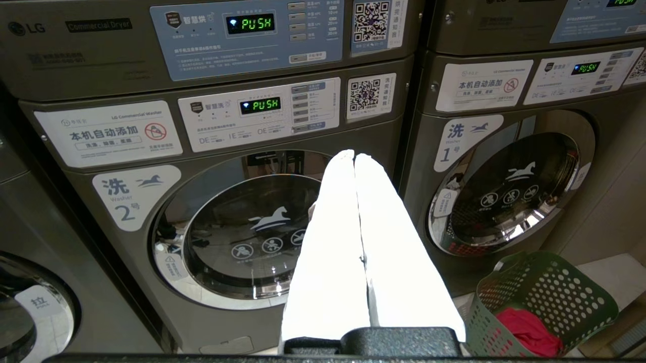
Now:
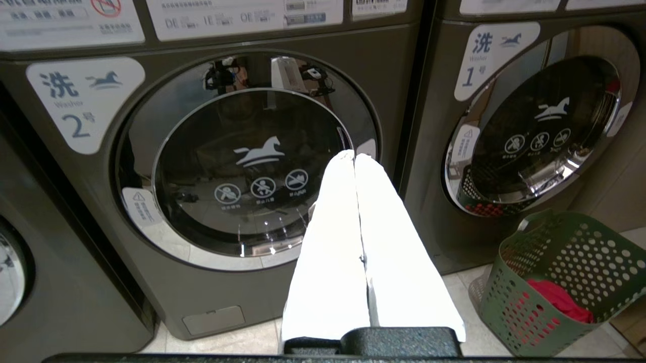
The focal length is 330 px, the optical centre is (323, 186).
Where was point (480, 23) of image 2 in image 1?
[453, 117]
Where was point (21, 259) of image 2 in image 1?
[71, 305]
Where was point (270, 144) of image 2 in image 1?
[278, 213]
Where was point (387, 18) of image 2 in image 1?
[375, 118]
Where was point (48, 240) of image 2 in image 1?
[93, 293]
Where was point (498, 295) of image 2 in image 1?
[479, 323]
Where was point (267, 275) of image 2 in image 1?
[275, 311]
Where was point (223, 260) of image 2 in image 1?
[238, 303]
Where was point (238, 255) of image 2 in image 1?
[251, 298]
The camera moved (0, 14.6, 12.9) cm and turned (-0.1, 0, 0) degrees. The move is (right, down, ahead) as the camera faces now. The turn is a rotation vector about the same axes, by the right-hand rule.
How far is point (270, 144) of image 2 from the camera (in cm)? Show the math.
In image 1: (278, 213)
Lens distortion: small
Corrected for the turn = (278, 213) rotated by (0.1, 0, 0) degrees = (278, 212)
Disparity in y = 212 - 144 = 68 px
Pixels from centre = 212 - 186 = 26 px
Depth = (focal length * move down - pixels from centre * move ahead) / disparity = (330 * 14.6 - 26 * 12.9) / 68 = (4818 - 335.4) / 68 = 4482.6 / 68 = 65.9 cm
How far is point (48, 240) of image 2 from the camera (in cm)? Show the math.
In image 1: (93, 293)
Lens distortion: small
Corrected for the turn = (93, 293) rotated by (0.1, 0, 0) degrees = (93, 292)
Disparity in y = 292 - 240 = 52 px
Pixels from centre = 292 - 186 = 106 px
Depth = (focal length * move down - pixels from centre * move ahead) / disparity = (330 * 14.6 - 106 * 12.9) / 52 = (4818 - 1367.4) / 52 = 3450.6 / 52 = 66.4 cm
